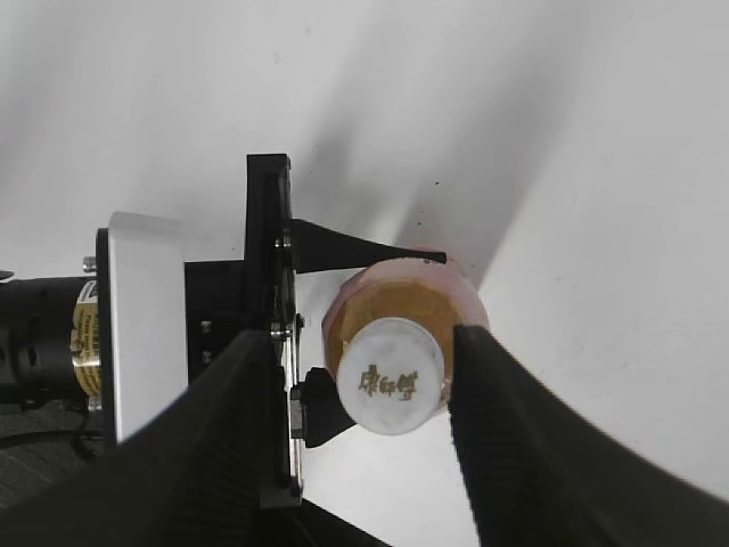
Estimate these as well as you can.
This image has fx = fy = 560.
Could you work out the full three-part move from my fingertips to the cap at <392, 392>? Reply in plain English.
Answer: 0.8 cm right, 2.1 cm down and 1.8 cm forward in the hand's frame.
